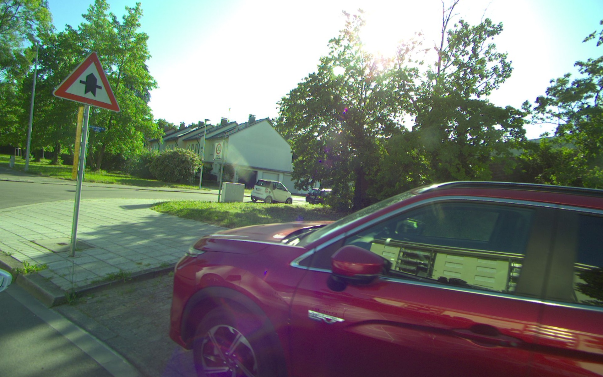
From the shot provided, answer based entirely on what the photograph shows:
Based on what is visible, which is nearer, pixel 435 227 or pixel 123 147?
pixel 435 227

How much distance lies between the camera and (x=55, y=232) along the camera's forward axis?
19.4 feet

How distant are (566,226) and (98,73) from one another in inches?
214

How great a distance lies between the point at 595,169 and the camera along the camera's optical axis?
27.5ft

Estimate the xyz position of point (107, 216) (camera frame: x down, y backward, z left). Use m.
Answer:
(0.49, -8.10, 5.10)

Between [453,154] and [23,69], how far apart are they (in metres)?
31.6

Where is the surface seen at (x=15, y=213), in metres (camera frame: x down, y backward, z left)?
(0.41, -7.98, 7.40)

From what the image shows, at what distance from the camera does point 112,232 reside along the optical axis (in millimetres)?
6316

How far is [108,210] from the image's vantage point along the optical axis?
30.0ft

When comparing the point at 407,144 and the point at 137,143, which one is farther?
the point at 137,143

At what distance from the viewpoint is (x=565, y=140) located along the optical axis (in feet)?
26.2

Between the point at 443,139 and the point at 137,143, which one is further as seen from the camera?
the point at 137,143

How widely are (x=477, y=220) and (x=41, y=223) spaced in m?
8.22

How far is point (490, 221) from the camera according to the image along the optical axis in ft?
5.14

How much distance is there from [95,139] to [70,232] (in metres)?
24.3

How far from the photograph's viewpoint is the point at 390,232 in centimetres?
172

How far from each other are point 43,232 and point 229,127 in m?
43.9

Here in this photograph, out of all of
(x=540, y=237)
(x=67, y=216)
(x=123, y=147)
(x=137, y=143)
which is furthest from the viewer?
(x=137, y=143)

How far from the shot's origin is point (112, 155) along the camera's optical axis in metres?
34.8

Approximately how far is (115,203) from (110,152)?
80.6 ft

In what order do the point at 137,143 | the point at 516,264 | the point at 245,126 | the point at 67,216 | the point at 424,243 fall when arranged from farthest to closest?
1. the point at 245,126
2. the point at 137,143
3. the point at 67,216
4. the point at 424,243
5. the point at 516,264

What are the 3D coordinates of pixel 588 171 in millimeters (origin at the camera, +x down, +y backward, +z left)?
(-669, -8559, -7898)

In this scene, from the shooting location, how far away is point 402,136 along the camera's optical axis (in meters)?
10.8
